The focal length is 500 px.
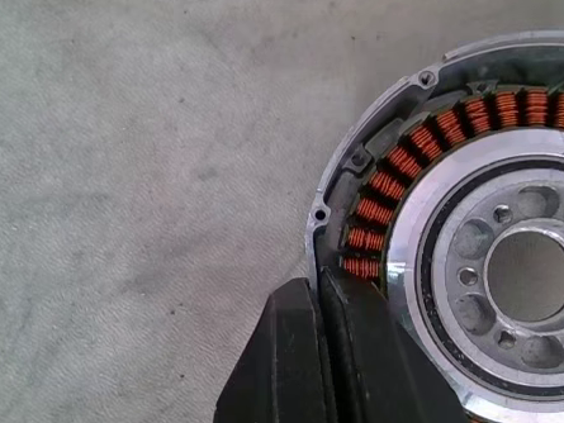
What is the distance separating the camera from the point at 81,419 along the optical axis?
4.61 inches

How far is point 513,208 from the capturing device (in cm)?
10.4

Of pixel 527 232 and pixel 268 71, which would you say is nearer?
pixel 527 232

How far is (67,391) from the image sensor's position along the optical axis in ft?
0.385

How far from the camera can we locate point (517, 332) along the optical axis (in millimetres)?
100

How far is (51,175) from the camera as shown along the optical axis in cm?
12.6

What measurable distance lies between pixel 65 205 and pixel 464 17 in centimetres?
12.5

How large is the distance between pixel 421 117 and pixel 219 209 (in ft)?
0.179

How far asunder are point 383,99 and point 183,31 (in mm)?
60

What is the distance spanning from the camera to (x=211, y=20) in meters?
0.137

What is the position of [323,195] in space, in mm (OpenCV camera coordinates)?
(9, -3, 108)

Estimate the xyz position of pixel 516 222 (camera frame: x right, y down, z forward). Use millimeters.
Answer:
(48, 2, 103)

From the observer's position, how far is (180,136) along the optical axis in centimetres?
13.1

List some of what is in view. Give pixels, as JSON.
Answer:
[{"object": "motor housing", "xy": [529, 274]}]

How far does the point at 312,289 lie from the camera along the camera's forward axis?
0.094 meters

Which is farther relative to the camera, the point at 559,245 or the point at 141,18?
the point at 141,18

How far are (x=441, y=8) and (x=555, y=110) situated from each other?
6.1 cm

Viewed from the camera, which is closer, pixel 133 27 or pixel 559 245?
pixel 559 245
